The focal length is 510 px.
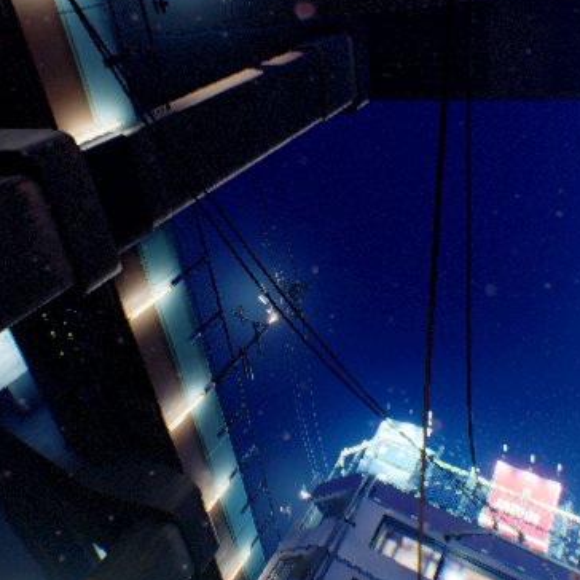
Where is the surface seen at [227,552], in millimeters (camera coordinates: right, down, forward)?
(-2942, 11574, 24423)

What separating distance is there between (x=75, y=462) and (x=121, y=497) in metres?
3.06

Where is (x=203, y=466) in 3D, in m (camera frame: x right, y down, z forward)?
(-3.59, 6.93, 21.43)

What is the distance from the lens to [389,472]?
26.9 metres

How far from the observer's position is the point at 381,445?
2849cm

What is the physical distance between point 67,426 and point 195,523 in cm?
630

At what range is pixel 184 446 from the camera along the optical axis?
2010cm

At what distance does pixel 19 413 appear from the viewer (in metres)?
24.2

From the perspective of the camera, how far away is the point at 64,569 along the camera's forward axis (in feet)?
141

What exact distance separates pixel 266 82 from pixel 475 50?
9.84 meters

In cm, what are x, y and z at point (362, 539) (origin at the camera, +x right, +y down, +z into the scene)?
(293, 1023, 2294)

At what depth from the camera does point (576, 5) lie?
18783 millimetres

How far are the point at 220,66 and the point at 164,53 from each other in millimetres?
4714

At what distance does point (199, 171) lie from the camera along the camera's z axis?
16.4 m

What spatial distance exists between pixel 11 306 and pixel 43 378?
328 inches

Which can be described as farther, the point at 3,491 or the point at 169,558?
the point at 3,491

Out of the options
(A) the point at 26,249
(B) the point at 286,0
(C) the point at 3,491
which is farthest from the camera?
(C) the point at 3,491

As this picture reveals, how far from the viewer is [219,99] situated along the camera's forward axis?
1644cm

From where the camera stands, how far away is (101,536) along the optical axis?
20.7 meters

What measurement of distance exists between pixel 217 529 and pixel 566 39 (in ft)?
81.8

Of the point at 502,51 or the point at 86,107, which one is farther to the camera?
the point at 502,51

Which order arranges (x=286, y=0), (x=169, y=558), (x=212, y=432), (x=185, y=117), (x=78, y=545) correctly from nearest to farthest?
(x=185, y=117) → (x=169, y=558) → (x=212, y=432) → (x=286, y=0) → (x=78, y=545)
